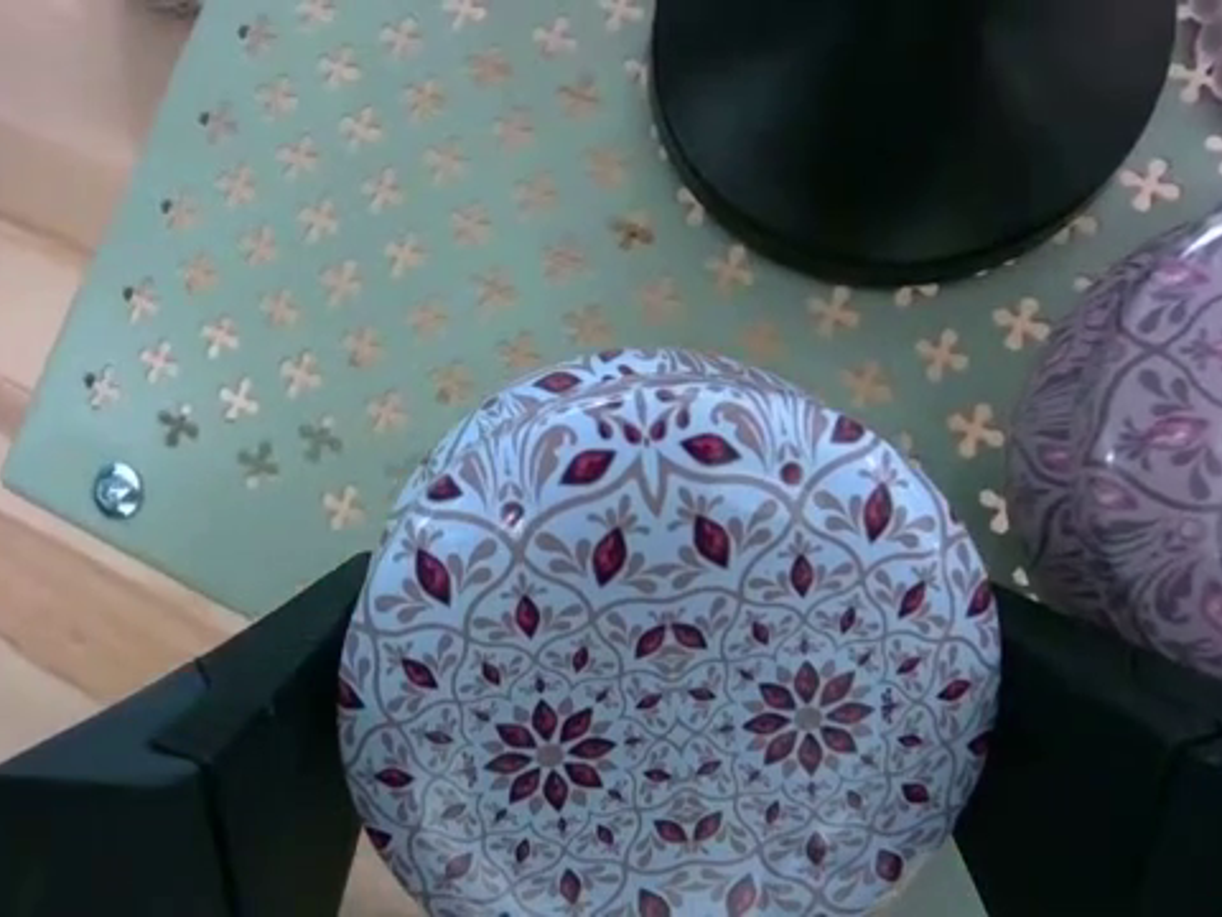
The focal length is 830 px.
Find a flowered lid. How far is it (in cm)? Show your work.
Location: (673, 648)
Opposite edges: (349, 634), (995, 630)
Size in the image = √((995 - 349)² + (634 - 630)²) = 646 px
Actual size ≈ 5.7 cm
Distance = focal length × actual size / size in the image = 830 × 5.7 / 646 = 7.3 cm
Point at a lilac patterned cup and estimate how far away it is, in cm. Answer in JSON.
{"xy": [1205, 431], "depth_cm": 7.4}
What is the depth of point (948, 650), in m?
0.07
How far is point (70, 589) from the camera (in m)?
0.29
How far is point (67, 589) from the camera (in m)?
0.29
